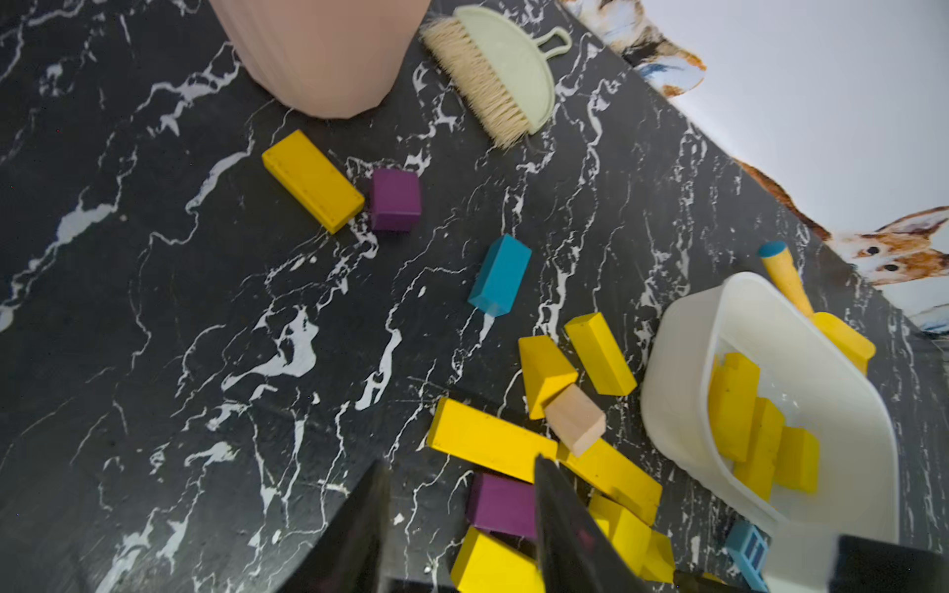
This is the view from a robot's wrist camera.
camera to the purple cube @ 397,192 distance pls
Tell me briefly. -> Close to 215 mm.
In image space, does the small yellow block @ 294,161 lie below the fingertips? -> No.
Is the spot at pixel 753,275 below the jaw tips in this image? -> No.
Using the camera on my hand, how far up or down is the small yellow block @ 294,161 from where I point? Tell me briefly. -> Target offset 60 mm up.
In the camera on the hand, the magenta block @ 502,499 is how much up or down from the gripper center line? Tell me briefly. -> Approximately 123 mm down.
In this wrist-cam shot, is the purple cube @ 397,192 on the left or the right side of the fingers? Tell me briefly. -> From what I can see, left.
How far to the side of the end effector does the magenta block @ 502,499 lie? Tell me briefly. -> Should be 25 mm right.
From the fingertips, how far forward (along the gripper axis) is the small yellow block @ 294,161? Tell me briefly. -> Something like 160 mm.
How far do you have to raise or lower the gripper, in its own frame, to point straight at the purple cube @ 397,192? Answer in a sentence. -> That's 43 mm up, gripper frame.
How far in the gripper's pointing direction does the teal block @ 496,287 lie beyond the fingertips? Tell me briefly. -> 144 mm from the fingertips.
